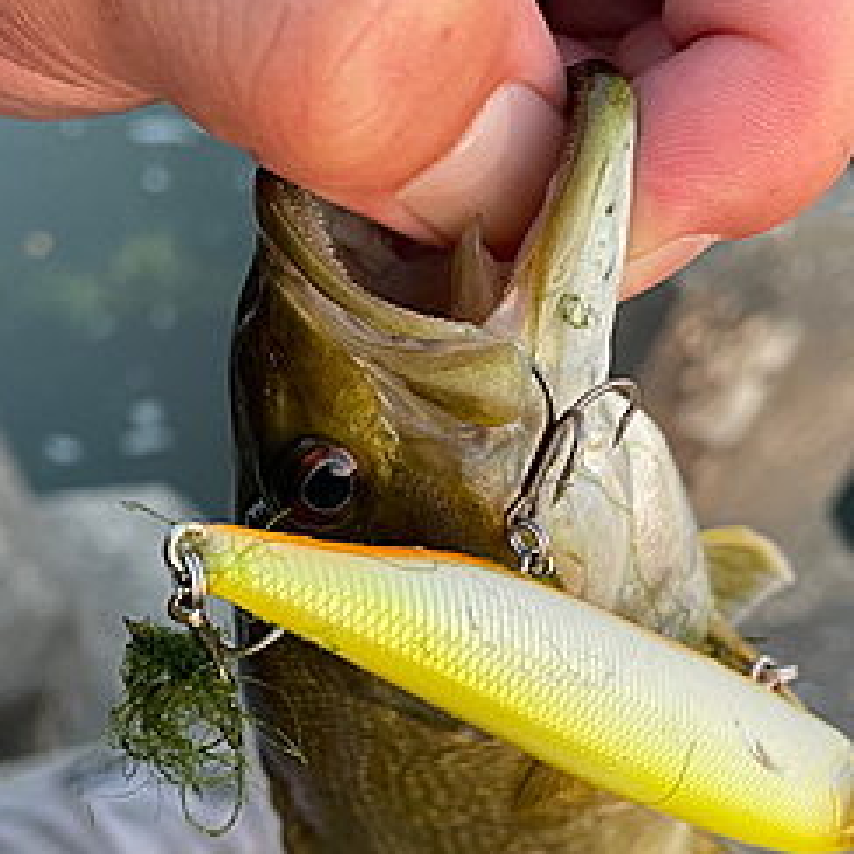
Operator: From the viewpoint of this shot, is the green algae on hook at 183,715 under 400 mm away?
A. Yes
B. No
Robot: A
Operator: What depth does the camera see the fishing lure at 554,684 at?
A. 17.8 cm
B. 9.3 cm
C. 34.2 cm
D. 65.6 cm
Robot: A
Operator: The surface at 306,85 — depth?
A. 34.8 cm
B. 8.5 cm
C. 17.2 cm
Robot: C
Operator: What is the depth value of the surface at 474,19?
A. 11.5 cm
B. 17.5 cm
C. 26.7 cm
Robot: B
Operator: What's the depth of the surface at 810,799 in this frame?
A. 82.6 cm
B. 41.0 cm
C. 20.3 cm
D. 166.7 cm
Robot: C
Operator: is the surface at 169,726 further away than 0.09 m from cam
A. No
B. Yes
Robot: B
